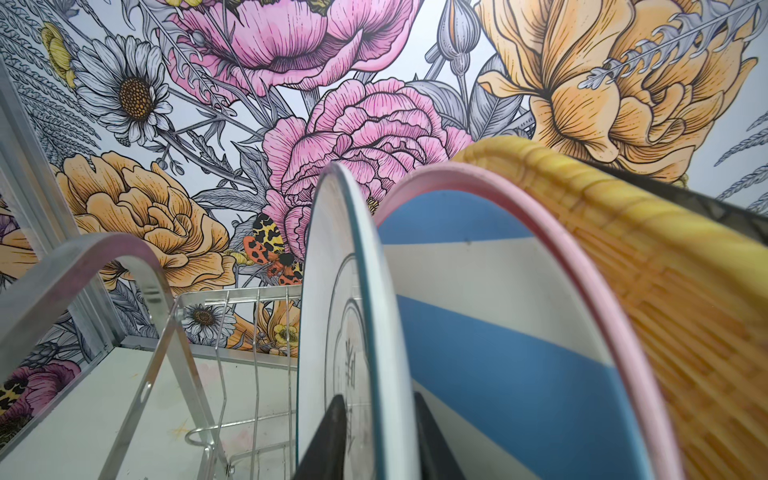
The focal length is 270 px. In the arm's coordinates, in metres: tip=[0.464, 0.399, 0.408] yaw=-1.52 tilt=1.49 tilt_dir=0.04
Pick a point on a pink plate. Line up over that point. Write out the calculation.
Pink plate: pixel (582, 266)
Going straight down, the gripper lands at: (373, 407)
Offset right in the image ≈ 0.045 m
Offset up in the image ≈ 0.003 m
Image right, in the arm's axes = (cos(yaw), sin(yaw)) = (cos(-1.52), sin(-1.52)) = (0.051, -0.999)
Image up, in the arm's axes = (-sin(yaw), cos(yaw)) = (0.999, 0.051)
Move = offset right × image right + offset up × image up = 0.045 × (0.051, -0.999) + 0.003 × (0.999, 0.051) = (0.005, -0.045) m
New position = tip + move = (0.464, 0.399) + (0.005, -0.045) = (0.469, 0.354) m
Length of the move = √(0.005² + (-0.045)²) = 0.045 m
Lined up already (within 0.02 m)? 0.045 ≥ 0.02, so no
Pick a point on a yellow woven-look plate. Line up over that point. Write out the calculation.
Yellow woven-look plate: pixel (665, 249)
Going straight down, the gripper lands at: (373, 407)
Offset right in the image ≈ 0.081 m
Offset up in the image ≈ 0.016 m
Image right, in the arm's axes = (cos(yaw), sin(yaw)) = (cos(-1.52), sin(-1.52)) = (0.051, -0.999)
Image up, in the arm's axes = (-sin(yaw), cos(yaw)) = (0.999, 0.051)
Move = offset right × image right + offset up × image up = 0.081 × (0.051, -0.999) + 0.016 × (0.999, 0.051) = (0.020, -0.080) m
New position = tip + move = (0.464, 0.399) + (0.020, -0.080) = (0.484, 0.319) m
Length of the move = √(0.020² + (-0.080)²) = 0.082 m
Lined up already (within 0.02 m)? 0.082 ≥ 0.02, so no
